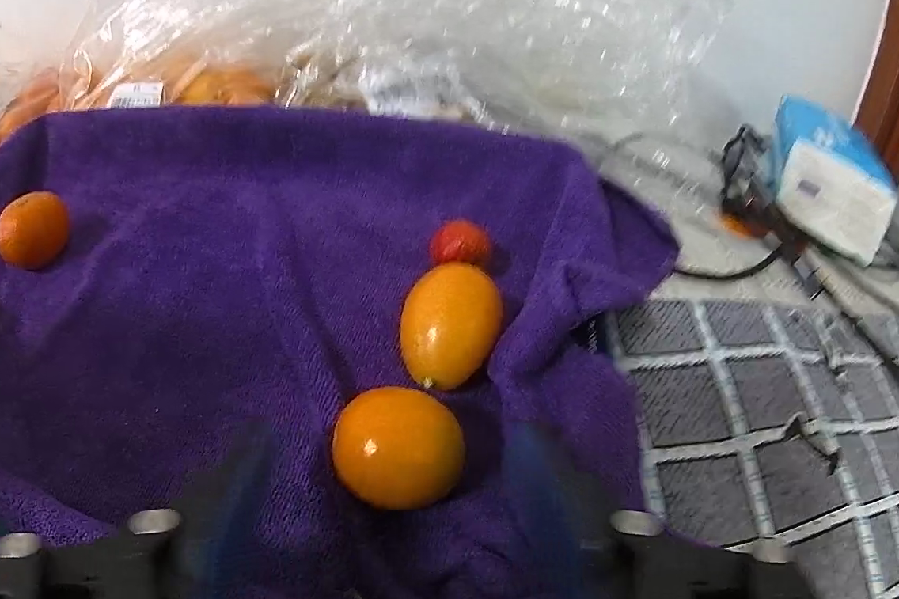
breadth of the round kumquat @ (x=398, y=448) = 3.3 cm
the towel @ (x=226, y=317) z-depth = 17.2 cm
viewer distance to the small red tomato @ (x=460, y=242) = 17.7 cm
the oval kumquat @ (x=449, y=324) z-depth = 14.2 cm
